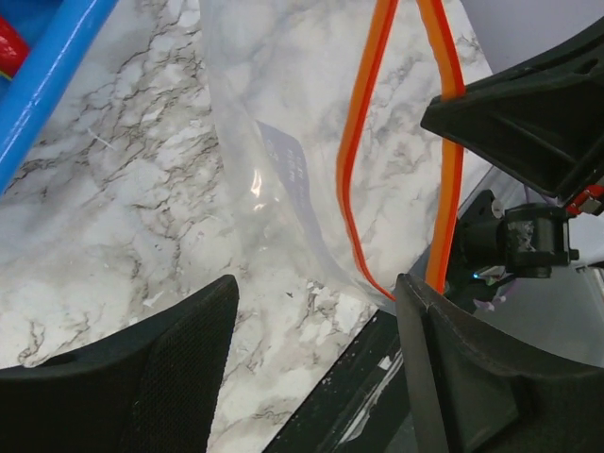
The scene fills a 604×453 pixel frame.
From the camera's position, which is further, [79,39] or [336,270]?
[336,270]

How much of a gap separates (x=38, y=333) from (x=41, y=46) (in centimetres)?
19.6

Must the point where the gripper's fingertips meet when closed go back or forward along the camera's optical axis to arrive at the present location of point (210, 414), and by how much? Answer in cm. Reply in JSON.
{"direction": "back", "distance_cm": 2.9}

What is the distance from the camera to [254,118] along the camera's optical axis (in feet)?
1.33

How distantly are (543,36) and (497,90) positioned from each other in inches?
21.63

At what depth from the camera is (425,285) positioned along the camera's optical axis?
0.413ft

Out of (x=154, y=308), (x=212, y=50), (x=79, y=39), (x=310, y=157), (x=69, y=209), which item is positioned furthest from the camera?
(x=310, y=157)

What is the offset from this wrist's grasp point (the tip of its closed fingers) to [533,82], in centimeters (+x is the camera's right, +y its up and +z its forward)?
(10.1, 8.7, 3.1)

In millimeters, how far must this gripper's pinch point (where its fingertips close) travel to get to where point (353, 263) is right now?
313

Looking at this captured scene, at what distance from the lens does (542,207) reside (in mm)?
448

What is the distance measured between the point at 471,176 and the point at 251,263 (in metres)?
0.38

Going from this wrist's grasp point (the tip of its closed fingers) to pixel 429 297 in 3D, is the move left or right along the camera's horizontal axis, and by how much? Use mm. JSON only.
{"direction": "right", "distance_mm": 31}

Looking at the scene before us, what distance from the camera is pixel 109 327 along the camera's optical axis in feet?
1.06

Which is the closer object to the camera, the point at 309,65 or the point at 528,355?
the point at 528,355

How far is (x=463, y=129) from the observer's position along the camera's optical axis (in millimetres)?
212

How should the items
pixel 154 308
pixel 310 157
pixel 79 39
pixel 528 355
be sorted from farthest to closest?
pixel 310 157 > pixel 154 308 > pixel 79 39 > pixel 528 355

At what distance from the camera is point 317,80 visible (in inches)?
17.85

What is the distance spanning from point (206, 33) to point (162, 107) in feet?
0.28

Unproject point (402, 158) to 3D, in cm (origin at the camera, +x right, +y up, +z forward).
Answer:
(12.9, 8.8, 51.6)

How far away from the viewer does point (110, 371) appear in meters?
0.07

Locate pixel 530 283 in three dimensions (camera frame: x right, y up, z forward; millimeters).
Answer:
(388, -97, 658)

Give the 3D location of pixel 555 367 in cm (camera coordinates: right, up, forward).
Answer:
(4.1, -2.3, 6.2)

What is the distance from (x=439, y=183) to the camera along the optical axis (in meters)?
0.55

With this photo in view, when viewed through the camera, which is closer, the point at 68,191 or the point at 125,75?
the point at 68,191

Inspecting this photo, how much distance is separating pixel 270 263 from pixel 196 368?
296 mm

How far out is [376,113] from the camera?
0.50 metres

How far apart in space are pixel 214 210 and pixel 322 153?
0.14m
